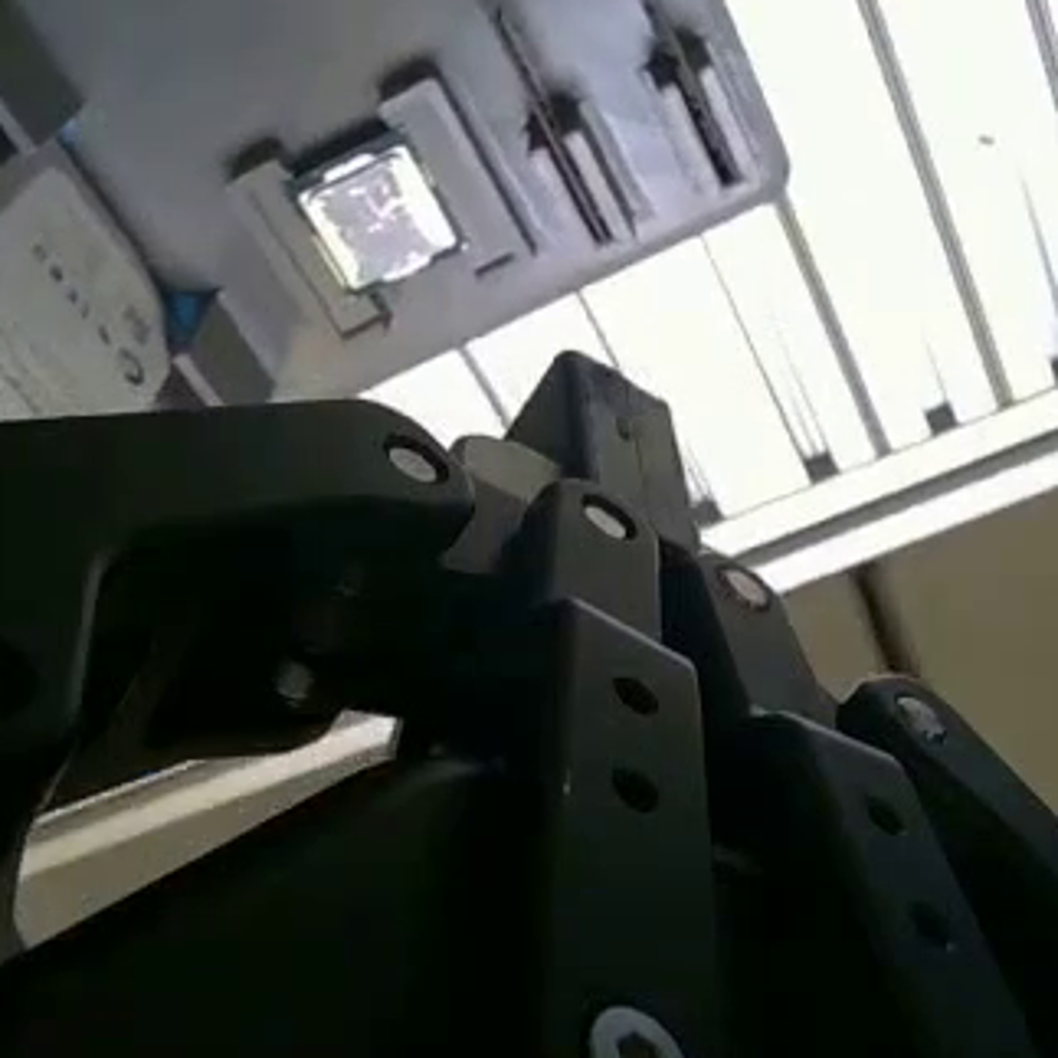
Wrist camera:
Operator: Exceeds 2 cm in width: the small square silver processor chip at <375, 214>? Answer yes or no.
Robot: yes
